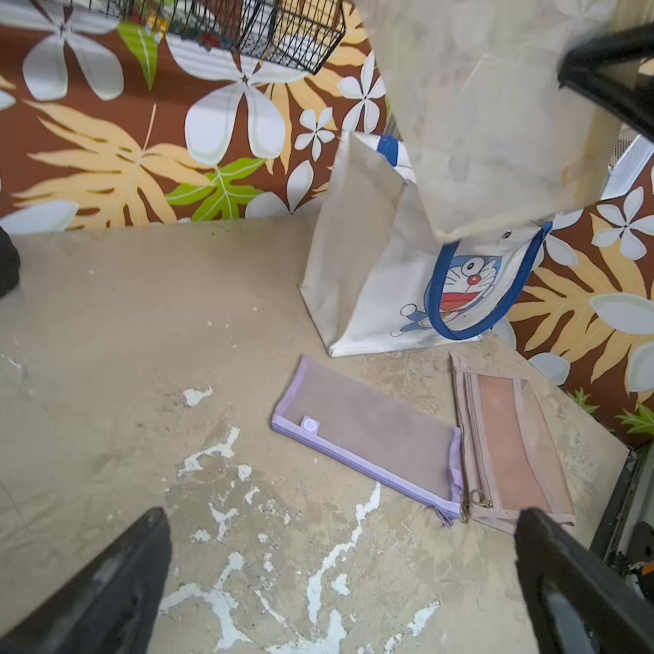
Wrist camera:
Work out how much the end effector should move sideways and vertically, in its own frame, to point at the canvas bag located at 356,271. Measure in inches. right 0.6 inches / down 2.8 inches
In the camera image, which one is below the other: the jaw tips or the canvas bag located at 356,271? the jaw tips
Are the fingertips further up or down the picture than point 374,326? down
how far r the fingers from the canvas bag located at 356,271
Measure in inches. 15.7 inches
